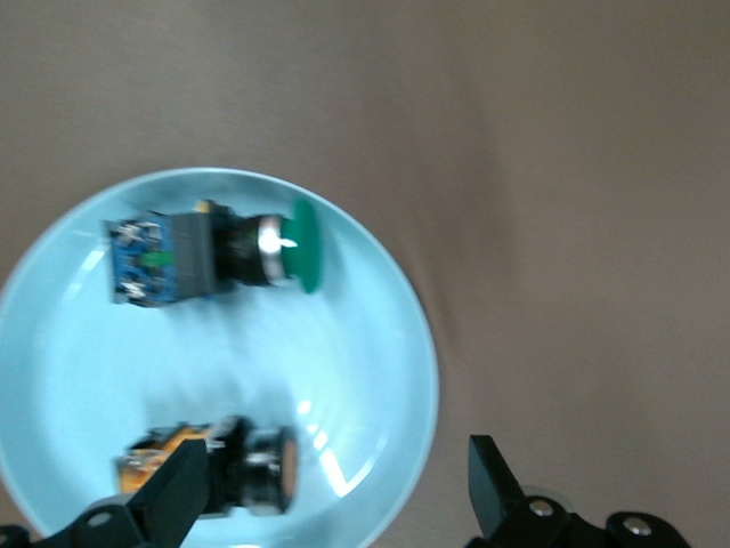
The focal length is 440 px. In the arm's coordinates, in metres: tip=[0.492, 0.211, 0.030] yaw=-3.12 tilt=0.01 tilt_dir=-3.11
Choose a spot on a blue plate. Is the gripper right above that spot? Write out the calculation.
Blue plate: at (335, 364)
Spot straight below the gripper: (345, 408)
Gap right in the image: about -0.004 m
Gap up in the image: about 0.020 m
Image right, in the arm's axes = (cos(yaw), sin(yaw)) = (cos(-3.12), sin(-3.12)) = (-1.000, -0.022)
Image up, in the arm's axes = (-sin(yaw), cos(yaw)) = (0.022, -1.000)
Move = gap right * image right + gap up * image up = -0.004 * (-1.000, -0.022) + 0.020 * (0.022, -1.000) = (0.004, -0.020) m
Goal = tip + move = (0.492, 0.211) + (0.004, -0.020) = (0.496, 0.191) m
Length of the move = sqrt(0.004^2 + (-0.020)^2) = 0.02040 m
Lined up (within 0.02 m)? 0.02040 >= 0.02, so no
